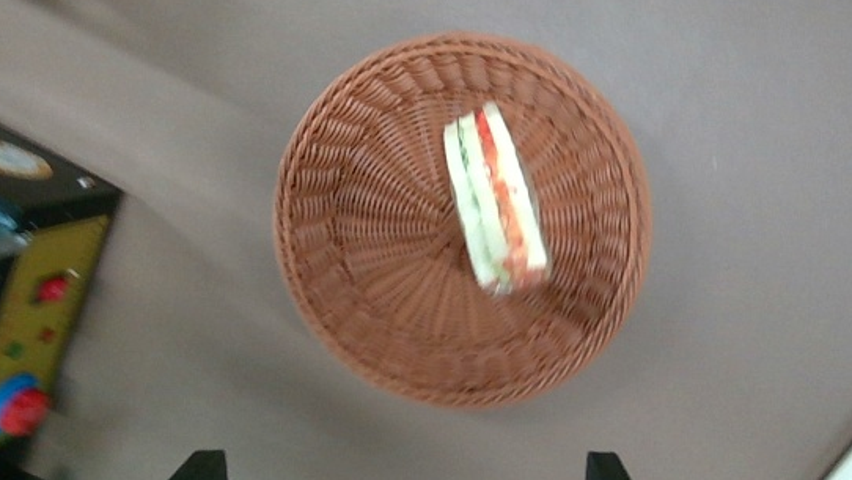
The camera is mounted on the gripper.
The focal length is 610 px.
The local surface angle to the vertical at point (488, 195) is 48°.
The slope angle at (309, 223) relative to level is 57°.
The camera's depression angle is 77°.
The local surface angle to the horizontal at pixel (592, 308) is 54°.
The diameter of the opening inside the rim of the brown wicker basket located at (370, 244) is 11 inches.
